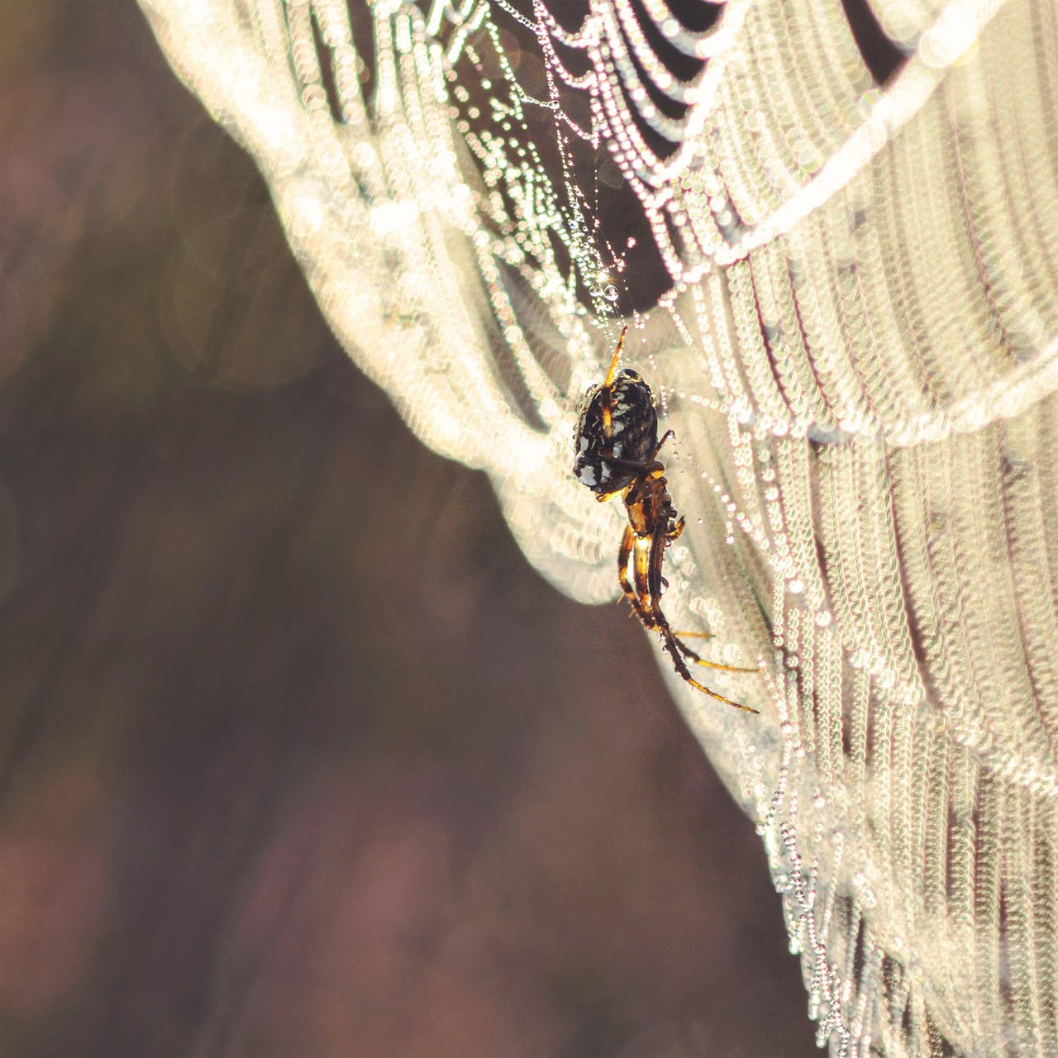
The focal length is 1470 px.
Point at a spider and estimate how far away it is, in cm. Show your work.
Position in the image: (643, 498)
Edges: (621, 332), (691, 684)
Apparent size = √((691 − 621)² + (684 − 332)²) = 359 px
Actual size ≈ 1.9 cm
Distance from the camera = focal length × actual size ÷ apparent size = 1470 × 1.9 ÷ 359 = 7.8 cm
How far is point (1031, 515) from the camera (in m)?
0.072
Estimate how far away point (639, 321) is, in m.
0.096
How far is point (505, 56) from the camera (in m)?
0.098
